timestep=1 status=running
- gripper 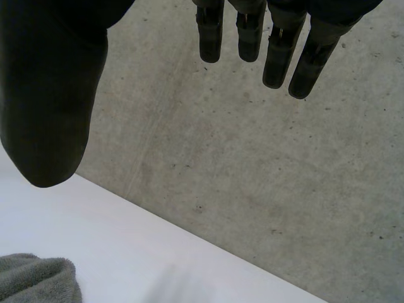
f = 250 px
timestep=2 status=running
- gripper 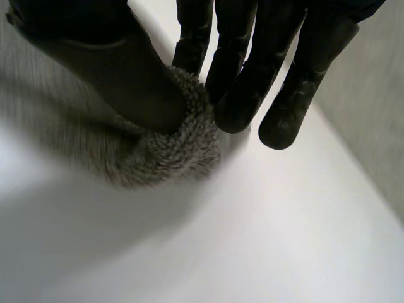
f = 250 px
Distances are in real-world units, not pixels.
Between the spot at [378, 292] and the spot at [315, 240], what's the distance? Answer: 14.6 cm
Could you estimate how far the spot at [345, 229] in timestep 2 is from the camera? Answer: 38.0 cm
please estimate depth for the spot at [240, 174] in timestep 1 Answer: 65.1 cm
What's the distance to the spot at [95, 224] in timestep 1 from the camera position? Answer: 54.8 cm
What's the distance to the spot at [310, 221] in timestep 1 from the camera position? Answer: 62.5 cm
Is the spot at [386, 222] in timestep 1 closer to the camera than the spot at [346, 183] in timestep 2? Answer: No
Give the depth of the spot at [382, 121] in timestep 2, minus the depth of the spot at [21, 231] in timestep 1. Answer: 9.7 cm
